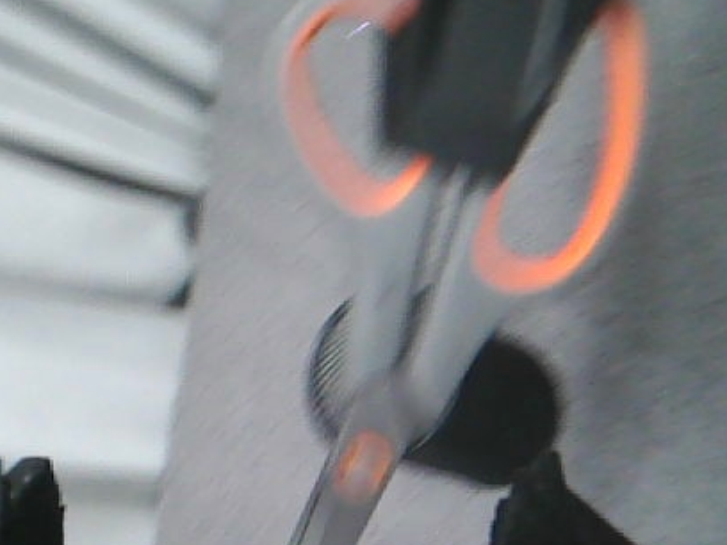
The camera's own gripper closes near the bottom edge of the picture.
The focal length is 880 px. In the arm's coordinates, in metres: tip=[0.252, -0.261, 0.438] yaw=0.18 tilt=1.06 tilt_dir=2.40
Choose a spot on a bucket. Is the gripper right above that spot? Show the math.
Bucket: at (489, 414)
Spot straight below the gripper: right of the image
Offset right in the image ~ -0.135 m
Offset up in the image ~ 0.095 m
Image right, in the arm's axes = (cos(yaw), sin(yaw)) = (cos(0.18), sin(0.18)) = (0.984, 0.179)
Image up, in the arm's axes = (-sin(yaw), cos(yaw)) = (-0.179, 0.984)
Move = offset right * image right + offset up * image up = -0.135 * (0.984, 0.179) + 0.095 * (-0.179, 0.984) = (-0.150, 0.069) m
Goal = tip + move = (0.252, -0.261) + (-0.150, 0.069) = (0.102, -0.192) m
Length of the move = sqrt((-0.150)**2 + 0.069**2) = 0.165 m
Lined up (within 0.02 m)? 0.165 >= 0.02, so no
